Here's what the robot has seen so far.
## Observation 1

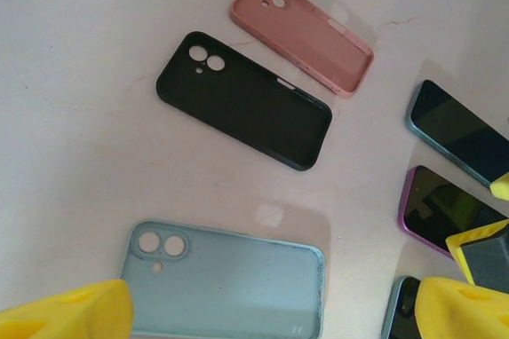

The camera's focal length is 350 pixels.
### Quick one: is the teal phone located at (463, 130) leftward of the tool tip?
nope

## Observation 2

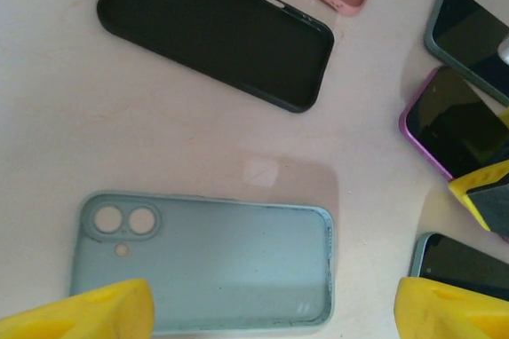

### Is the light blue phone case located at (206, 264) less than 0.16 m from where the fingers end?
yep

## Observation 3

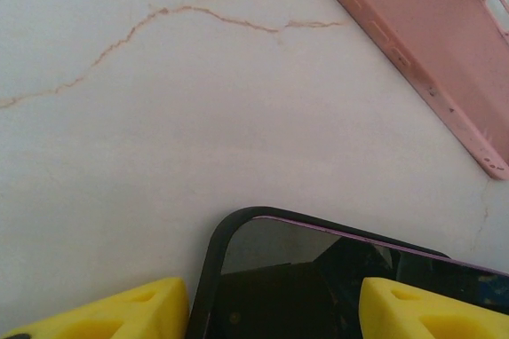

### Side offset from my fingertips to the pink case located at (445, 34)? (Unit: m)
0.080 right

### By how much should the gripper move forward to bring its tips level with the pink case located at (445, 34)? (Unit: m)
0.102

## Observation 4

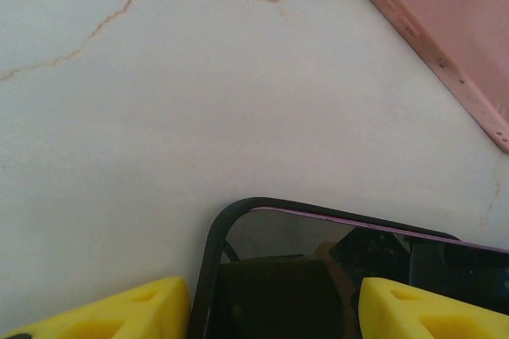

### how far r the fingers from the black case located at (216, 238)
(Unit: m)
0.022

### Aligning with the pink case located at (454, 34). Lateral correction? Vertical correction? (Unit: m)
0.079 right; 0.059 up

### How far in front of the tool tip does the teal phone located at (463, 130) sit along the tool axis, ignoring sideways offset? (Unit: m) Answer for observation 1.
0.293

